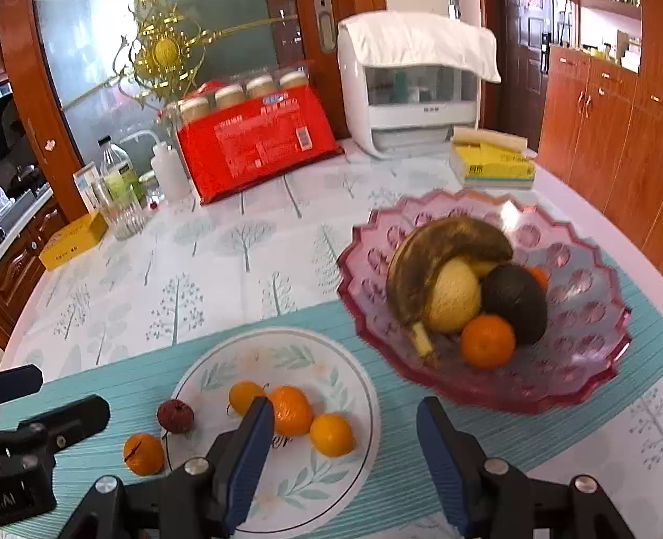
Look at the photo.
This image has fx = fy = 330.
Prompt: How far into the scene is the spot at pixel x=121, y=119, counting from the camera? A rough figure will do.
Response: 61 cm

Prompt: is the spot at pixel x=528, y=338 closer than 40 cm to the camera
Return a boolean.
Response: True

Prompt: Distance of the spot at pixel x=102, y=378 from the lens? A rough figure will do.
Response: 30 cm

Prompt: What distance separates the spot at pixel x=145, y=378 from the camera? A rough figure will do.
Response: 30 cm

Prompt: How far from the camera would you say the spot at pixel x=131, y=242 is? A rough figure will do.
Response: 54 cm

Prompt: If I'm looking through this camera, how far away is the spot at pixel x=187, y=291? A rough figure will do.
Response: 39 cm

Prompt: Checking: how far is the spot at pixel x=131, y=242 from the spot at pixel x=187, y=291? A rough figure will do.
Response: 25 cm

